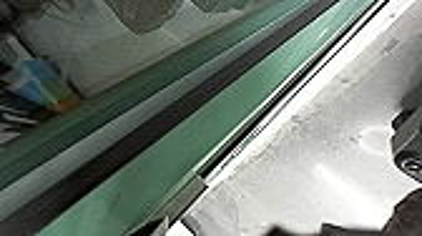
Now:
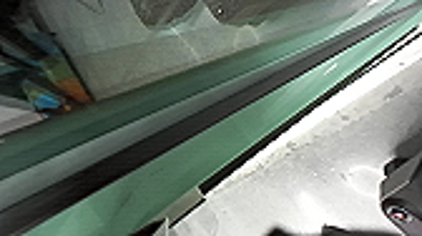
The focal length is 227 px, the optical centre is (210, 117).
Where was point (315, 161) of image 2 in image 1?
[323, 130]
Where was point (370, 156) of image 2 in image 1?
[376, 115]
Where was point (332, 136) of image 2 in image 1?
[336, 102]
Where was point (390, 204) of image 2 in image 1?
[403, 158]
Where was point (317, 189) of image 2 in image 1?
[329, 157]
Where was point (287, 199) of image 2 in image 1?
[302, 172]
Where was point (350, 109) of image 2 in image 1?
[348, 71]
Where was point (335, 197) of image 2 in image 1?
[348, 161]
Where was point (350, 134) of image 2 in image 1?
[353, 96]
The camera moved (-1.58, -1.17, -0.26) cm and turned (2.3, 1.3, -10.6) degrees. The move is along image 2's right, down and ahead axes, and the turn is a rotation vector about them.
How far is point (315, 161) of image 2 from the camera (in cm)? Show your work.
In image 1: (323, 130)
Lens distortion: small
Corrected for the turn = (323, 130) rotated by (-2.3, -1.3, 10.6) degrees = (312, 159)
Parallax in x = 312 - 315 = -3 px, too small to triangulate
Depth ≈ 103.2 cm
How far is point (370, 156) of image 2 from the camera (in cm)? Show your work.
In image 1: (376, 115)
Lens distortion: small
Corrected for the turn = (376, 115) rotated by (-2.3, -1.3, 10.6) degrees = (365, 154)
Parallax in x = 365 - 370 = -5 px, too small to triangulate
Depth ≈ 87.8 cm
